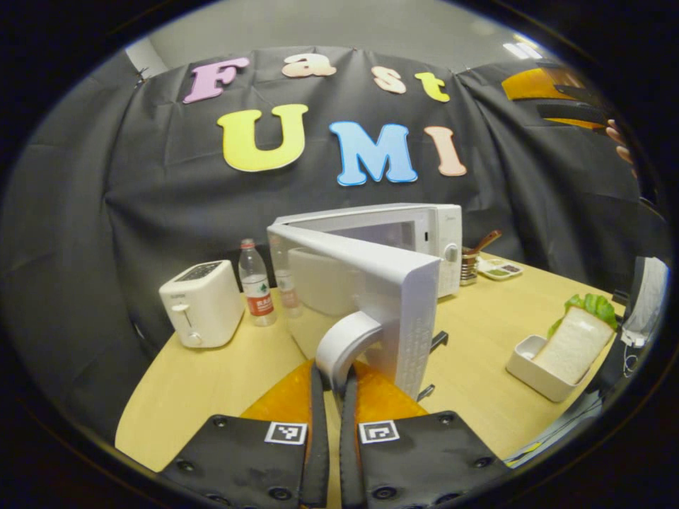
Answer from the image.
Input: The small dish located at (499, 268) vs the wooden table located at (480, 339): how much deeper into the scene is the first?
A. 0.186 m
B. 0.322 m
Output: B.
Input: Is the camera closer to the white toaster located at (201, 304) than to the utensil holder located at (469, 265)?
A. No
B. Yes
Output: B.
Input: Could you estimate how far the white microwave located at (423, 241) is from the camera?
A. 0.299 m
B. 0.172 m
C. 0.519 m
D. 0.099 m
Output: C.
